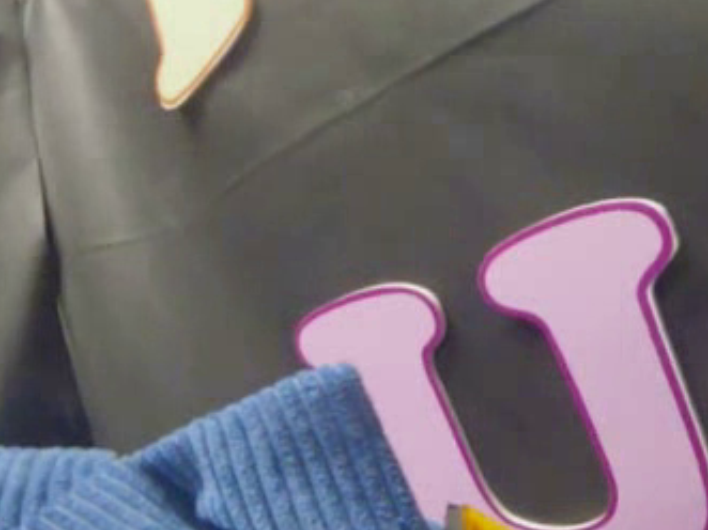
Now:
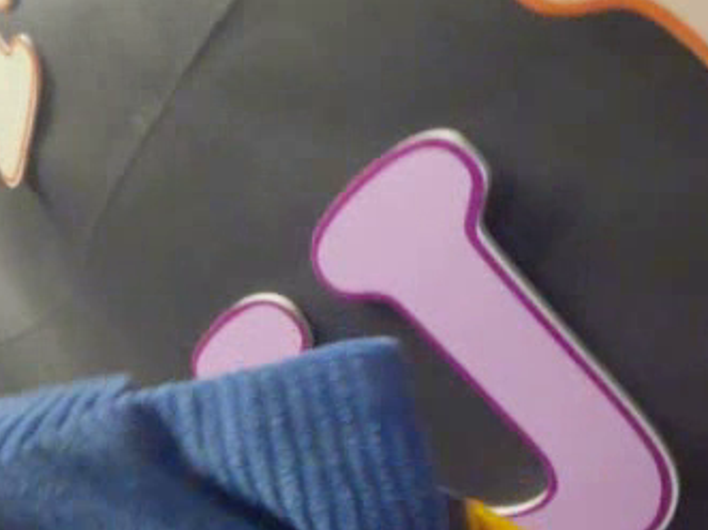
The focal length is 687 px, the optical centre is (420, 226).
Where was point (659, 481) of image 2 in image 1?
[703, 528]
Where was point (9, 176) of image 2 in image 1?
[167, 98]
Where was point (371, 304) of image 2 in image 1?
[519, 321]
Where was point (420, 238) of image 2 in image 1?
[591, 281]
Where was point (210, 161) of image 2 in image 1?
[413, 156]
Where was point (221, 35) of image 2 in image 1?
[469, 51]
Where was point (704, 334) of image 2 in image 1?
out of view
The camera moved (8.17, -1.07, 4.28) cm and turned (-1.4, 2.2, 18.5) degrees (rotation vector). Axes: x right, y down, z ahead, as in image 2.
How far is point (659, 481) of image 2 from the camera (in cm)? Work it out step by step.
Match in image 1: (703, 528)
Lens distortion: too large to triangulate
Estimated depth ≈ 28.7 cm
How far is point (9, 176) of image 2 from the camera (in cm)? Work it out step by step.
Match in image 1: (167, 98)
Lens distortion: too large to triangulate
Estimated depth ≈ 52.3 cm
